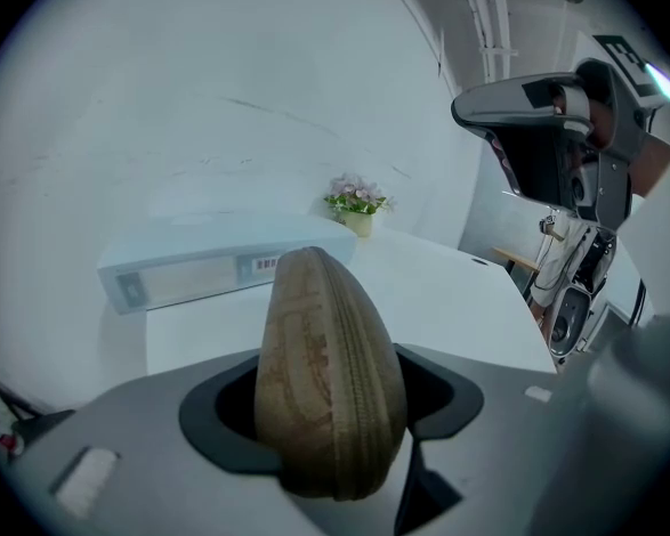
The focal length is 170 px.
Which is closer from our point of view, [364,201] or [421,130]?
[364,201]

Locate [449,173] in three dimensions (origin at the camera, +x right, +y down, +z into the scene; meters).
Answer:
(1.235, -1.015, 1.533)

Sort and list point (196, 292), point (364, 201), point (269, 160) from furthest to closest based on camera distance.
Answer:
point (364, 201)
point (269, 160)
point (196, 292)

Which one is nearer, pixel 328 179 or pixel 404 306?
pixel 404 306

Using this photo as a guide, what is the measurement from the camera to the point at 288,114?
1.082 ft

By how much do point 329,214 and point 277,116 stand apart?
1.065 ft

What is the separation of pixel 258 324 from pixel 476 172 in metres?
3.18

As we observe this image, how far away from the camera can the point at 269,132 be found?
0.32m

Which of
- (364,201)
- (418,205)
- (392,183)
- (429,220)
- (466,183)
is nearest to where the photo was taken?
(364,201)

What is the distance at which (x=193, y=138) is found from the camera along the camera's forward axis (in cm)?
22.2

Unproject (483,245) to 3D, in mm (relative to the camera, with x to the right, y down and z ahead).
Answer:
(2211, -330, 2108)

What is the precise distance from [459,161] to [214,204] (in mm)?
2482

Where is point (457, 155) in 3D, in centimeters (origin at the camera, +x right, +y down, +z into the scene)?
(143.2, -131.3, 156.1)

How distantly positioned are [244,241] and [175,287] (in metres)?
0.08

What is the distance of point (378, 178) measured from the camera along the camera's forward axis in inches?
27.17

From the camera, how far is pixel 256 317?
145mm

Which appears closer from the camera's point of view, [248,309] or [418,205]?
[248,309]

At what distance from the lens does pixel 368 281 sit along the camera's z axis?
25.2cm

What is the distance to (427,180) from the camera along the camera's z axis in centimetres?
112.7

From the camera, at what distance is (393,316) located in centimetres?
17.7

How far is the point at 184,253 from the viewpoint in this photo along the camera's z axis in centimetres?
12.0

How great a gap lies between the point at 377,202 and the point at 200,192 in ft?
1.50

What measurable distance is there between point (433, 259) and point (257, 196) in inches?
18.93
